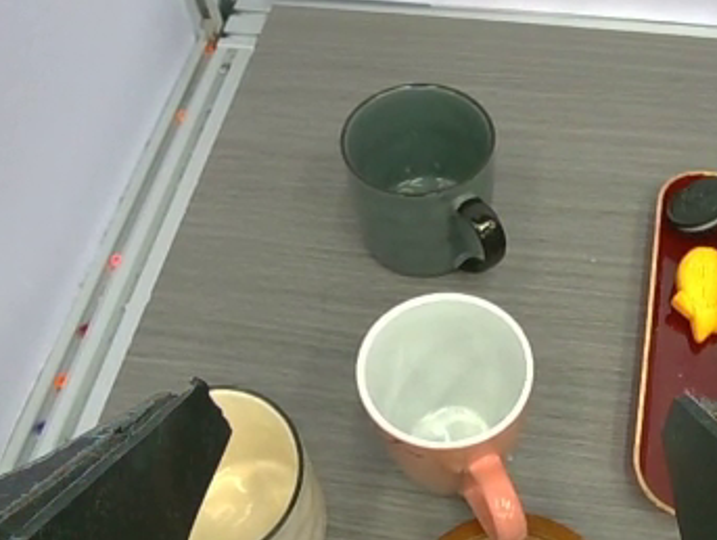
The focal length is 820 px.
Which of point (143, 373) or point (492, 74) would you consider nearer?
point (143, 373)

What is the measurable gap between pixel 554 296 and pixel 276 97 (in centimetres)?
27.0

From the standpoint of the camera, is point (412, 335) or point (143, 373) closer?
point (412, 335)

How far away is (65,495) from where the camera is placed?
0.325 feet

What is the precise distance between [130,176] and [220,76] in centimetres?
10.9

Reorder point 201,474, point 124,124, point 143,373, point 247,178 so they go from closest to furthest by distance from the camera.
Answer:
point 201,474 → point 143,373 → point 247,178 → point 124,124

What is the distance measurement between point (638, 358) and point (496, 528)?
0.561 ft

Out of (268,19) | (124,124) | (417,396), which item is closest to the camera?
(417,396)

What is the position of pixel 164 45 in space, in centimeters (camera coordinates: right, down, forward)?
(-15.3, -17.9, 69.0)

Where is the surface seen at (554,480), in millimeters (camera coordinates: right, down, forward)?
(108, 116, 438)

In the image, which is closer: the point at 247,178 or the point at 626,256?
the point at 626,256

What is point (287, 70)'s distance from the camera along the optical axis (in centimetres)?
65.7

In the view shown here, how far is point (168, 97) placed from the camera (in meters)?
0.700

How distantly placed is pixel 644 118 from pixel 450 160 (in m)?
0.161

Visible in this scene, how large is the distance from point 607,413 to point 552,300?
83 millimetres

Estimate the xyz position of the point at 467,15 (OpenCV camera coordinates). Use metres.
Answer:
(0.090, -0.206, 0.674)

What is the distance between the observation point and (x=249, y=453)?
43.6cm

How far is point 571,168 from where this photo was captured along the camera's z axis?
0.564 metres

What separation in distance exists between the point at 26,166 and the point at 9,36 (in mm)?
77

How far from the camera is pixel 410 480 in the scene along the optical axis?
45.0cm

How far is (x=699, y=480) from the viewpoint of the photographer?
0.409ft

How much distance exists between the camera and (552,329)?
49.3 cm

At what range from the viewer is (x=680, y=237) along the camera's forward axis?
0.516m
